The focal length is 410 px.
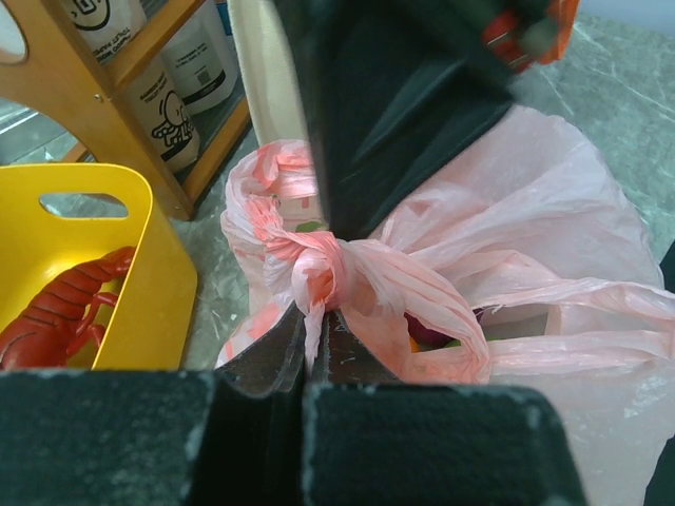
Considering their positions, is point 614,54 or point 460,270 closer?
point 460,270

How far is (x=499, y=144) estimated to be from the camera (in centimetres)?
20.3

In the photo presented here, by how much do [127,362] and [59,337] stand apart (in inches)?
3.54

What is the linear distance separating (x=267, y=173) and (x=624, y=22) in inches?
23.07

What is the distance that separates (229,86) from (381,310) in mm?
442

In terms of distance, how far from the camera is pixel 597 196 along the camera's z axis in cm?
18.5

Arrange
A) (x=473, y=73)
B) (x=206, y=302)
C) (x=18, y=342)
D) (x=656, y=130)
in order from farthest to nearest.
(x=656, y=130)
(x=206, y=302)
(x=18, y=342)
(x=473, y=73)

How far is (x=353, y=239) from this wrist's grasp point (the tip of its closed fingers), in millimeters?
27

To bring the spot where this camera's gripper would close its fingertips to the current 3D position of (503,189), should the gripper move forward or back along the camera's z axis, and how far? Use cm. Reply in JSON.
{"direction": "forward", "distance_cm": 4.9}

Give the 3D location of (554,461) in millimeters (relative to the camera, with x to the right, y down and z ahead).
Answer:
(16, 15, 30)

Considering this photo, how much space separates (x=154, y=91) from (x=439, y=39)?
338 mm

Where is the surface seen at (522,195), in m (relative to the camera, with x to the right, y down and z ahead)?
(0.085, -0.027, 0.187)

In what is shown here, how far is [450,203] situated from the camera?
0.612 ft

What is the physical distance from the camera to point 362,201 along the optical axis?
0.146 meters

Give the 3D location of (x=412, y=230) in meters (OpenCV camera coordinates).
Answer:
(0.033, -0.011, 0.180)

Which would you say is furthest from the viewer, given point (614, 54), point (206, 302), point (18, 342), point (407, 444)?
point (614, 54)

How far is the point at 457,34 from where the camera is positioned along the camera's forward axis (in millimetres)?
108

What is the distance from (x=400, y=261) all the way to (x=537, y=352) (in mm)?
76

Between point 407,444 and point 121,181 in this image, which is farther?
point 121,181

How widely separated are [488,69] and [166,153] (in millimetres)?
369

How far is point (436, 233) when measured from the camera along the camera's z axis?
181 millimetres

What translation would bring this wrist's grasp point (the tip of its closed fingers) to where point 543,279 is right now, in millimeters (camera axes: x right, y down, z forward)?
(96, -7, 29)

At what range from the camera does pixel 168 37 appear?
0.337 meters

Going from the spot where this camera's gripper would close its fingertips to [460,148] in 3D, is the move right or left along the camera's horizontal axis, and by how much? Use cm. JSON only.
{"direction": "right", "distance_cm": 4.7}

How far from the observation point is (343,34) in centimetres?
11.0

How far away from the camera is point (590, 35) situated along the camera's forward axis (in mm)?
512
